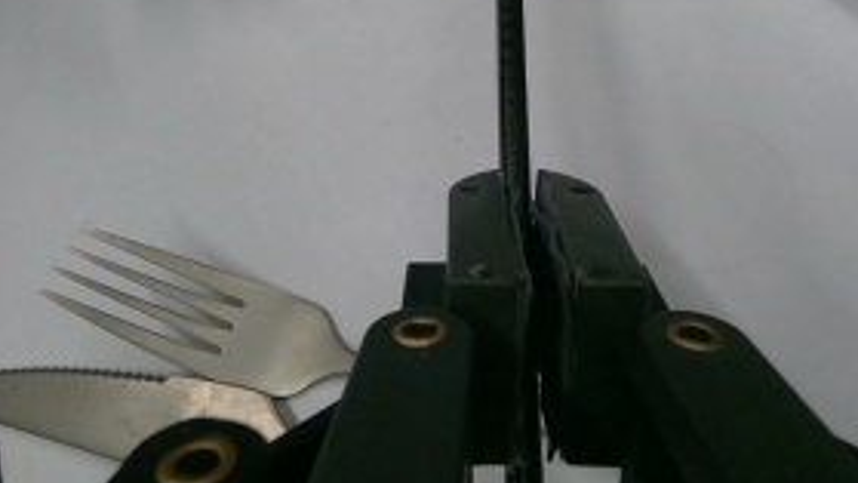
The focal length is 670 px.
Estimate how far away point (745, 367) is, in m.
0.063
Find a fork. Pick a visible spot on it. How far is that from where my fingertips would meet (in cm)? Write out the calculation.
Where the fingertips would meet: pixel (504, 214), depth ≈ 11.2 cm
Fork: pixel (269, 349), depth ≈ 15.1 cm
Ahead = object depth - fingertip depth = 15.1 - 11.2 = 3.9 cm
Right of the fingertips ≈ -5.0 cm
Down from the fingertips ≈ 3.3 cm
Total distance = √(ahead² + right² + down²) = √(3.9² + (-5.0)² + 3.3²) = 7.1 cm
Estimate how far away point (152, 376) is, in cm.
15.5
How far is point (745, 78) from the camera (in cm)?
16.4
